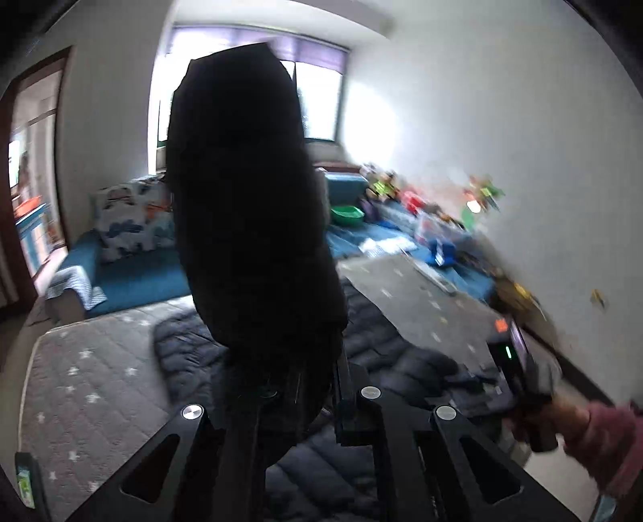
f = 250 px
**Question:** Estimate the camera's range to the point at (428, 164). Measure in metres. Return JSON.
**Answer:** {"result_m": 2.205}

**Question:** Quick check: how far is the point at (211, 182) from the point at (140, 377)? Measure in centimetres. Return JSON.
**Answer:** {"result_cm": 47.6}

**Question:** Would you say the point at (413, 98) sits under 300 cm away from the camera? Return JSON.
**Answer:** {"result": true}

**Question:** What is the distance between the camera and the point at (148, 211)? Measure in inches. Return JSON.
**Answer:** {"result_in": 55.4}

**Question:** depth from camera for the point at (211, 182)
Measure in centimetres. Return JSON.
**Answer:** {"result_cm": 6.6}

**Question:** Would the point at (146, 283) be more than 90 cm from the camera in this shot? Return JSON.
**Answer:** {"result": true}

